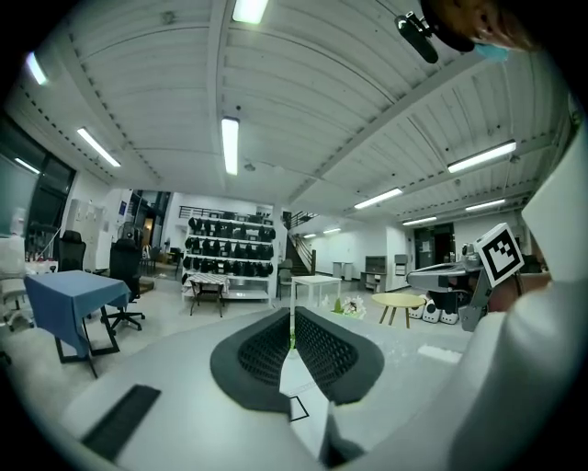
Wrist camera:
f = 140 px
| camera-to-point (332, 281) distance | 2.5 m |
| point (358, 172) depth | 2.5 m |
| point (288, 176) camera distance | 2.9 m |
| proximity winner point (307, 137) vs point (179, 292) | point (307, 137) |
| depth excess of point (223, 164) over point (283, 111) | 0.9 m |
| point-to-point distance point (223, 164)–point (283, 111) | 1.5 m |
